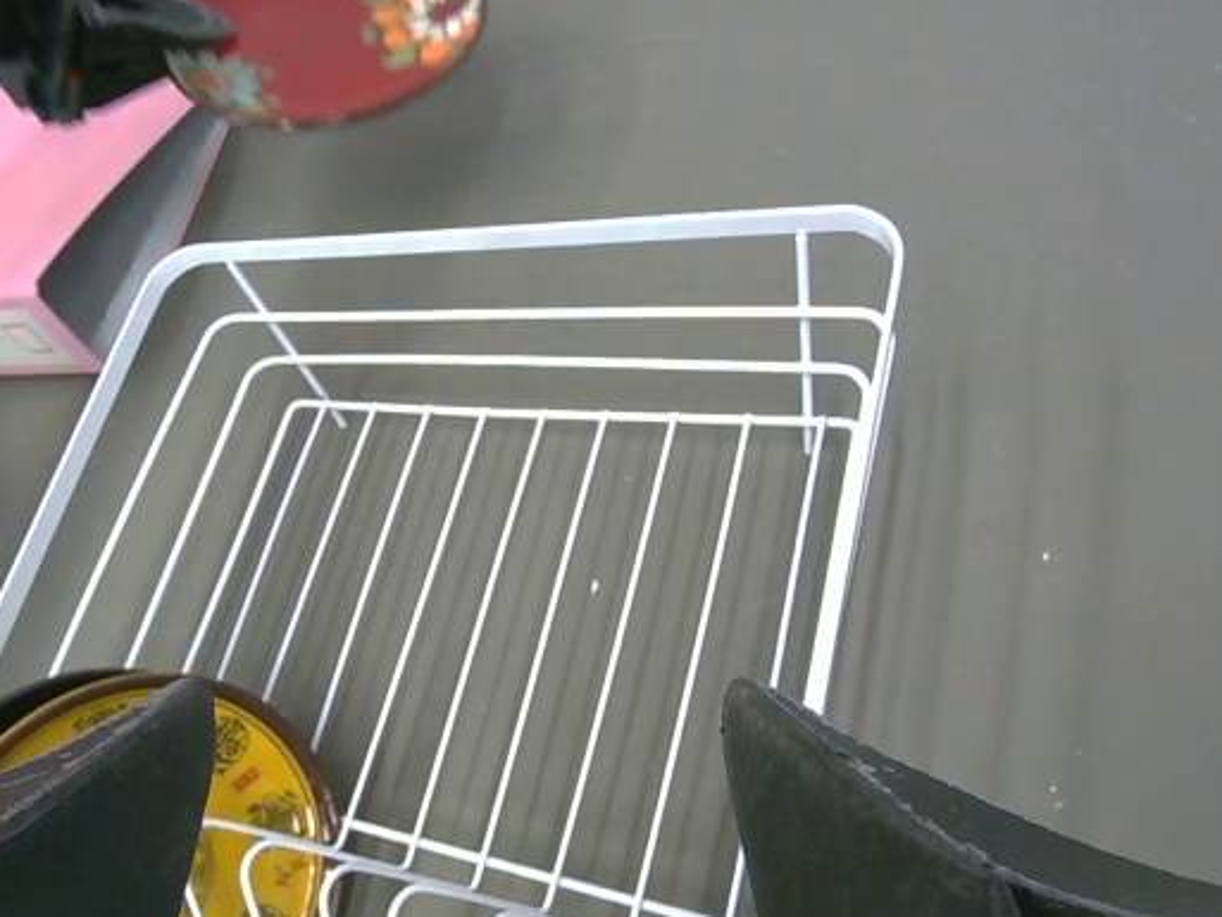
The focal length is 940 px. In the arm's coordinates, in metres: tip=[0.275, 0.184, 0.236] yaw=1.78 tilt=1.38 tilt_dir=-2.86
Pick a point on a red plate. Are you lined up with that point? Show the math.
Red plate: at (313, 58)
Spot straight below the gripper: (710, 904)
Gap right in the image: about -0.128 m
Gap up in the image: about 0.386 m
Image right, in the arm's axes = (cos(yaw), sin(yaw)) = (cos(1.78), sin(1.78)) = (-0.208, 0.978)
Image up, in the arm's axes = (-sin(yaw), cos(yaw)) = (-0.978, -0.208)
Move = gap right * image right + gap up * image up = -0.128 * (-0.208, 0.978) + 0.386 * (-0.978, -0.208) = (-0.351, -0.205) m
Target = tip + move = (0.275, 0.184) + (-0.351, -0.205) = (-0.076, -0.021) m
Length of the move = sqrt((-0.351)^2 + (-0.205)^2) = 0.406 m
Lined up (within 0.02 m)? 0.406 >= 0.02, so no
